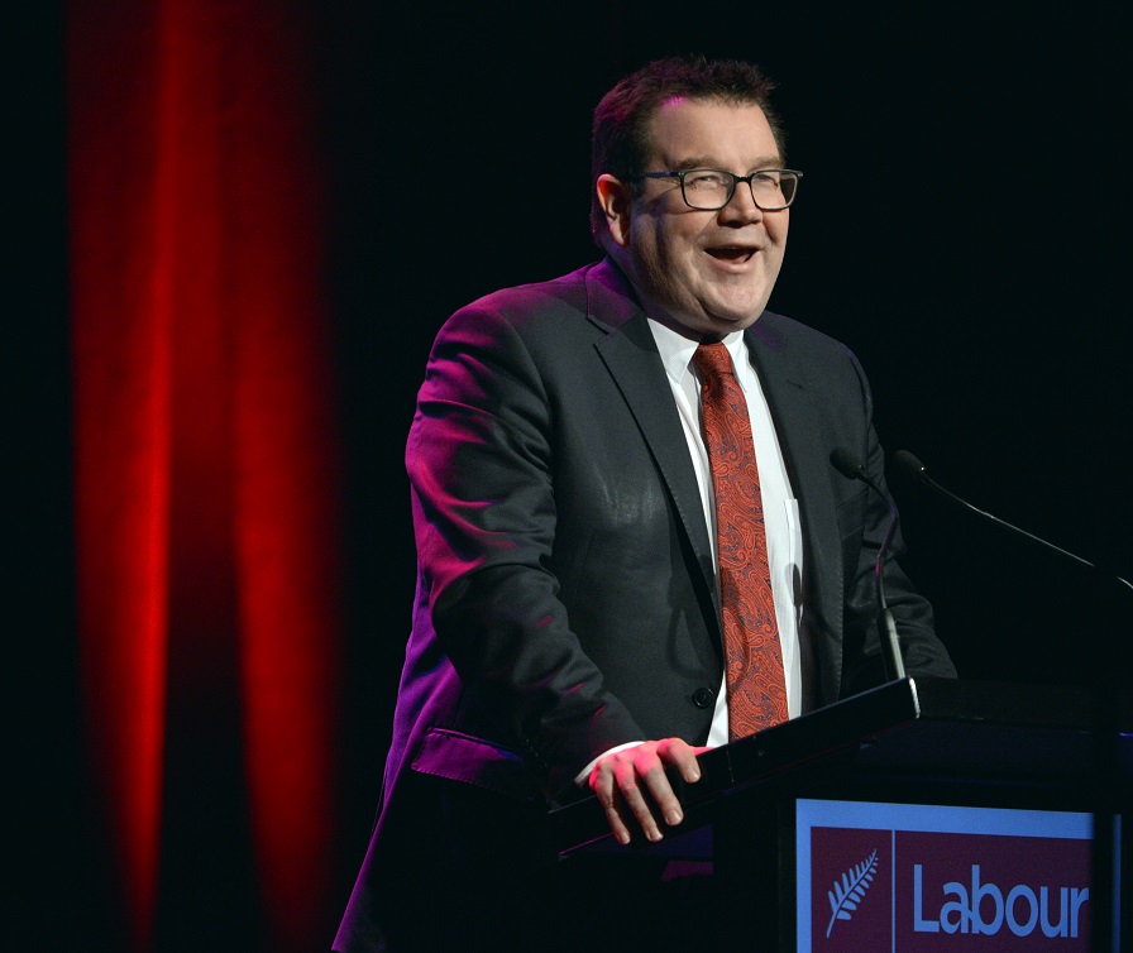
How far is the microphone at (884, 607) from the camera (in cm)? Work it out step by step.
Opposite edges: (845, 451), (904, 678)
Real span across the view ≈ 21.7 cm
Span in the image = √((904 - 845)² + (678 - 451)²) = 235 px
Focal length ≈ 7560 px
Distance from the camera = focal length × real span / span in the image = 7560 × 21.7 / 235 = 698.1 cm
